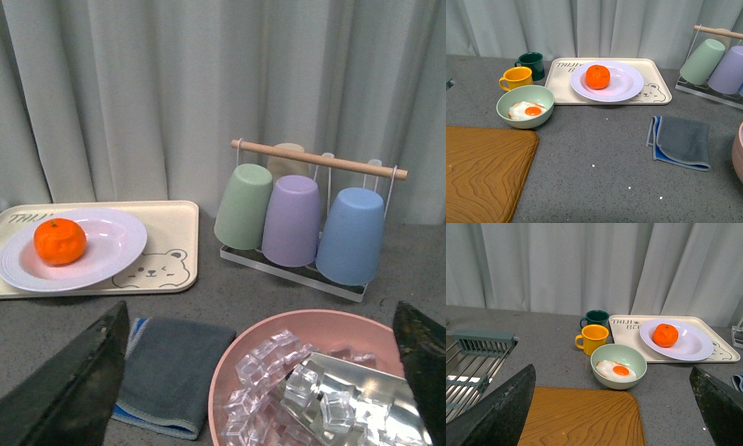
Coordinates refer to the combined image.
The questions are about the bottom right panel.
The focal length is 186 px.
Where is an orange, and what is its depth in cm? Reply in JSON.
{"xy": [665, 335], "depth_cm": 56.7}
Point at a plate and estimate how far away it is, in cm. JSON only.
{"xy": [696, 346], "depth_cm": 60.6}
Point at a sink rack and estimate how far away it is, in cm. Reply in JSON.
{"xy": [474, 357], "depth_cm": 61.2}
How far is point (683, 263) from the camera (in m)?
0.62
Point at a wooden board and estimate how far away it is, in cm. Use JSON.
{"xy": [580, 418], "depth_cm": 36.8}
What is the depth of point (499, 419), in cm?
6.8
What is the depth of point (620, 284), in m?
0.68
